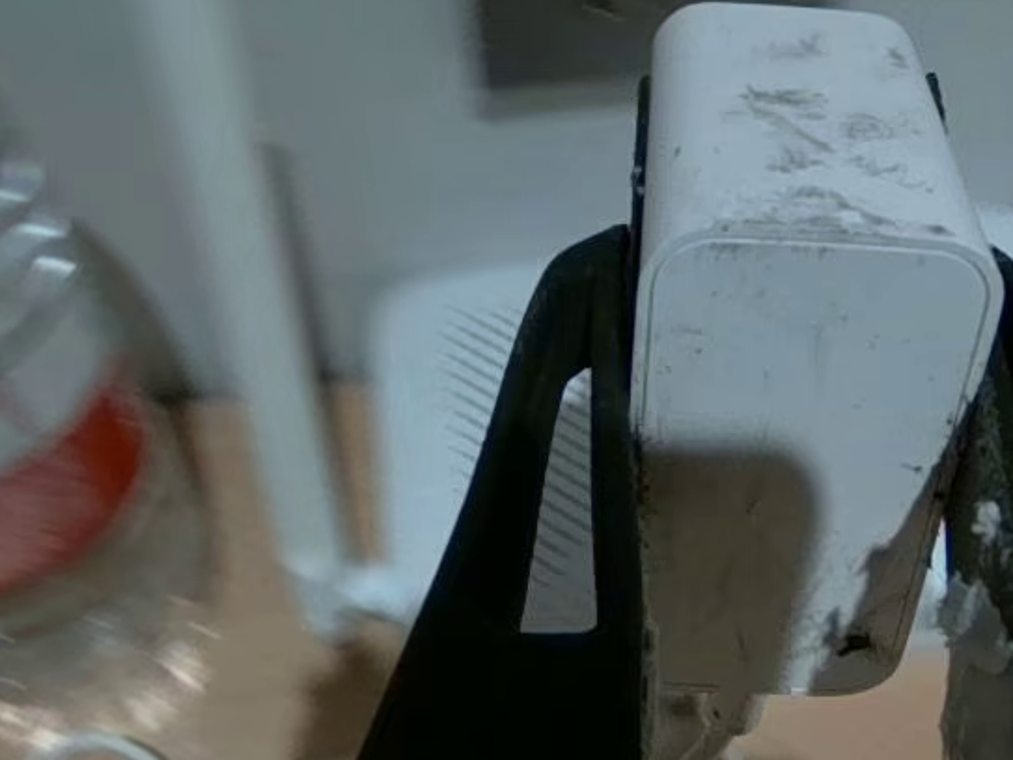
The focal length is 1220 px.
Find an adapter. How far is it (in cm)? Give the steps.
Location: (803, 327)
Endpoints: (631, 382), (970, 403)
Apparent size = √((970 − 631)² + (403 − 382)²) = 340 px
True size ≈ 2.8 cm
Depth = focal length × true size / apparent size = 1220 × 2.8 / 340 = 10.0 cm
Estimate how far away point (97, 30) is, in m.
0.27
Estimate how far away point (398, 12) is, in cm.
28.6
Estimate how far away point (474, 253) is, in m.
0.35
